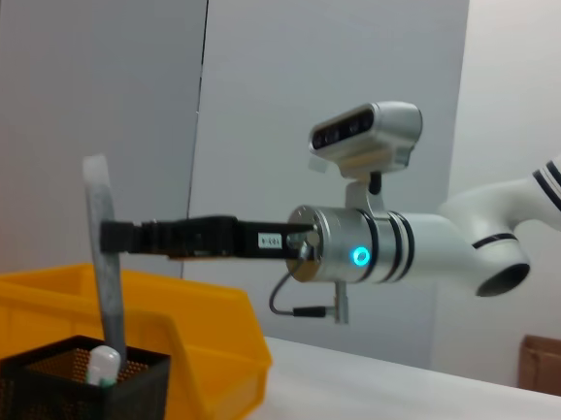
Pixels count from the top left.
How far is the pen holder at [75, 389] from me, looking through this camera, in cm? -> The z-distance from the camera to the pen holder at [75, 389] is 31.0 centimetres.
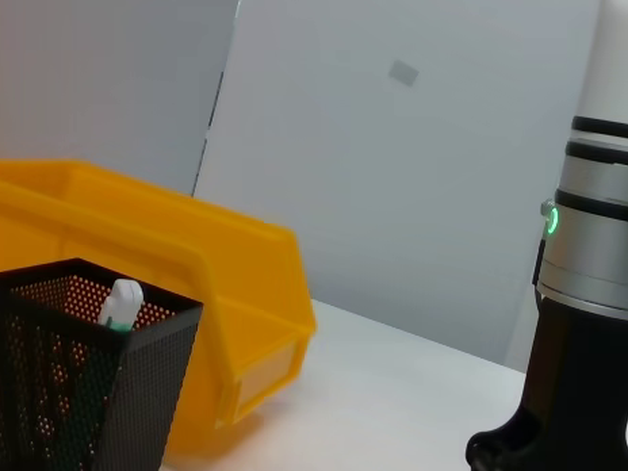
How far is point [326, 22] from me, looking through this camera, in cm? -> The z-distance from the camera to point [326, 22] is 91.6 centimetres.
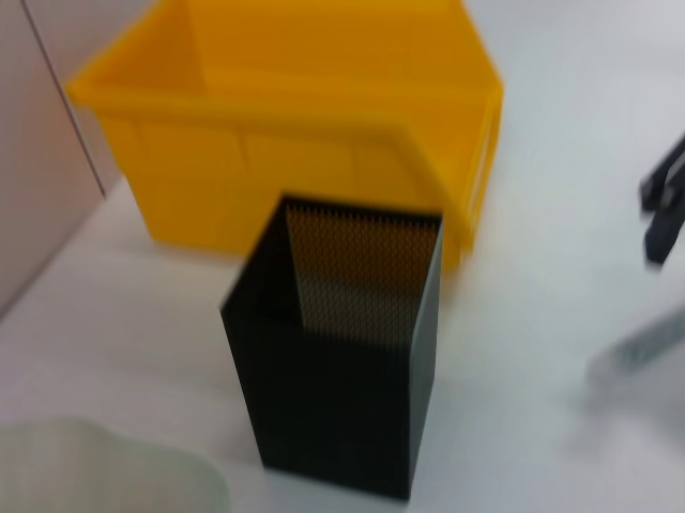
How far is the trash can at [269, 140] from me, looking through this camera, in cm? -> The z-distance from the camera to the trash can at [269, 140] is 33.5 centimetres.
